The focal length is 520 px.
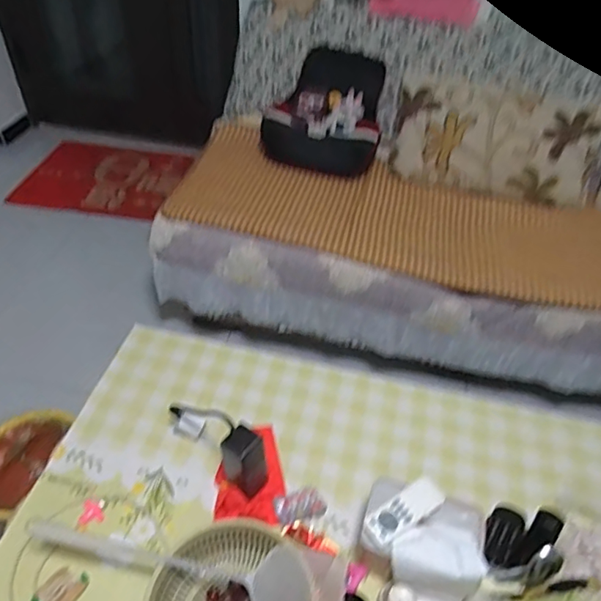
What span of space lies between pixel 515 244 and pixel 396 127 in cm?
56.0

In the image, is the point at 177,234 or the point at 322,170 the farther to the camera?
the point at 322,170

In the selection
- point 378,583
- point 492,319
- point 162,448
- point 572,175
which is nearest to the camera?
point 378,583

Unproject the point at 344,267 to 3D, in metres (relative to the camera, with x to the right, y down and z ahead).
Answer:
(0.119, -0.091, 1.422)

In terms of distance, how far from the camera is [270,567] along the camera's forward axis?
0.707 m

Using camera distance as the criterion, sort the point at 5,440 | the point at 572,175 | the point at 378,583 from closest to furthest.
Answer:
the point at 378,583 < the point at 5,440 < the point at 572,175

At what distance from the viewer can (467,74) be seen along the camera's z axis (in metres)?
1.733

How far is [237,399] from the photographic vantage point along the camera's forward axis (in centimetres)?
100.8

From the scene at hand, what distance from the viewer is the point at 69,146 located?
8.238ft

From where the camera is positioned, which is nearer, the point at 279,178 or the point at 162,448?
the point at 162,448

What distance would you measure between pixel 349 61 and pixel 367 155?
0.331 metres

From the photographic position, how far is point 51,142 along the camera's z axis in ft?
8.558

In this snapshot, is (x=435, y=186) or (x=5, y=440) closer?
(x=5, y=440)

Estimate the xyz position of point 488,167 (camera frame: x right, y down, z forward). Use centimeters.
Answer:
(59.9, -42.4, 166.1)

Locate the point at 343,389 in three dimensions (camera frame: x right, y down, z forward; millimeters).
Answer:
(85, 176, 1030)

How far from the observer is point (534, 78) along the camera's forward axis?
1.724m

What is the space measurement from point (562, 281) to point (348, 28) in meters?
1.112

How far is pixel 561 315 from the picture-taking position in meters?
1.396

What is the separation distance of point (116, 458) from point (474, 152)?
137.8 centimetres

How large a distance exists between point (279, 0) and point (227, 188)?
743mm

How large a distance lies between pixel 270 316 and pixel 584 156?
1.096 m

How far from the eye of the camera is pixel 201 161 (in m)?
1.707

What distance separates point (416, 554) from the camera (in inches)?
28.33
